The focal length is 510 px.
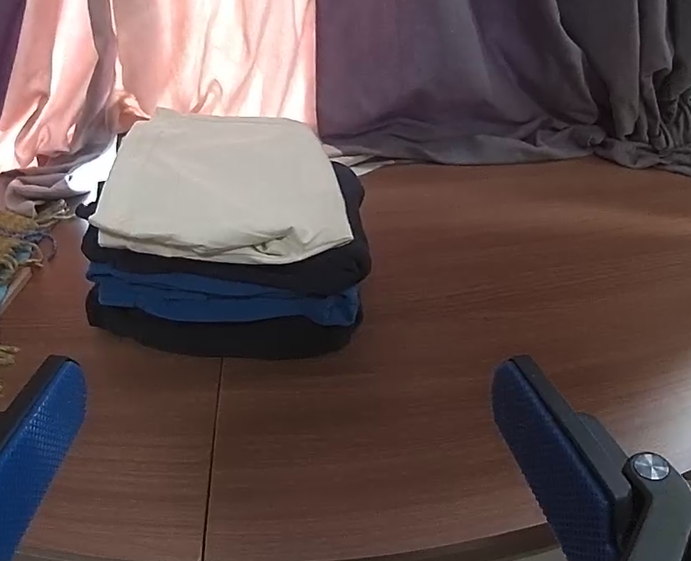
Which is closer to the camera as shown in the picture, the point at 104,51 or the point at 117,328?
the point at 117,328

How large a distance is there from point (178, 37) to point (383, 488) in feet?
1.946

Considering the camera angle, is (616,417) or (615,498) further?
(616,417)

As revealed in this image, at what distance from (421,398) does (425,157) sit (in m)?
0.494

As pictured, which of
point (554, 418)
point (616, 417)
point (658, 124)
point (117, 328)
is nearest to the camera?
point (554, 418)

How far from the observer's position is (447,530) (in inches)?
12.88

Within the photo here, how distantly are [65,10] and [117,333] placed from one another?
460mm

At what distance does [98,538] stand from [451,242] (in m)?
0.498

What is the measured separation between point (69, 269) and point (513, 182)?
65.5cm

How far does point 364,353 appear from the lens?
1.560 feet

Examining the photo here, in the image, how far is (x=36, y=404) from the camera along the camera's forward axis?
87mm

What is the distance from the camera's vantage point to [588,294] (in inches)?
20.90

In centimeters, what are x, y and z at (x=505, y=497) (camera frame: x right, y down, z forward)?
(12.1, 16.4, 34.5)

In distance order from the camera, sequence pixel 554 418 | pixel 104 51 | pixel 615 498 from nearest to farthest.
pixel 615 498
pixel 554 418
pixel 104 51

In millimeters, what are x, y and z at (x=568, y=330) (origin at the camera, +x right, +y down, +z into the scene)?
(229, 57, 489)

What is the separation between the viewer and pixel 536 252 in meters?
0.604

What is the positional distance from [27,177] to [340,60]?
0.545 metres

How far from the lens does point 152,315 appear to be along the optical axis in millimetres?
455

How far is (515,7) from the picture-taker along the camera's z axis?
0.692 meters

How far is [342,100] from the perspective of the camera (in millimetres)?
741

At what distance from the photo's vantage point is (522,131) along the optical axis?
0.836 m

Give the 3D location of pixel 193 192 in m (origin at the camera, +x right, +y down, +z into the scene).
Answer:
(-0.121, -0.069, 0.391)

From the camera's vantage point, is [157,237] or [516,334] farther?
[516,334]
